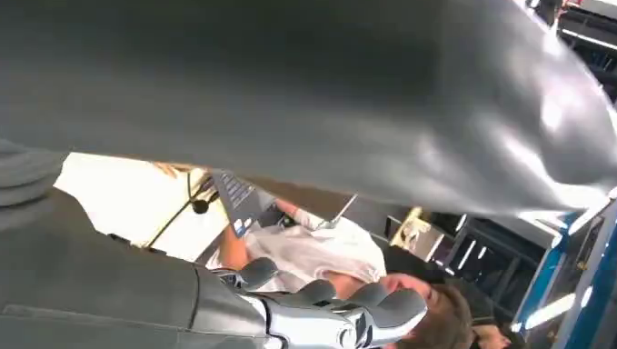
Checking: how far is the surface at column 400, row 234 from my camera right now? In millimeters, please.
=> It's roughly 2805 mm from the lens.
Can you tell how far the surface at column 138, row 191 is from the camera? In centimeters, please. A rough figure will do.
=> About 53 cm.
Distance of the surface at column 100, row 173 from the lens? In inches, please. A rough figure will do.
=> I'd estimate 18 in.
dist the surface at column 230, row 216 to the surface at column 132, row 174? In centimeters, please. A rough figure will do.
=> I get 25 cm.
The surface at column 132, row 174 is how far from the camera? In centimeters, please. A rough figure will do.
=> 50 cm or so.
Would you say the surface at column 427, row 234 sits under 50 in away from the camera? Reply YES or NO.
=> NO.
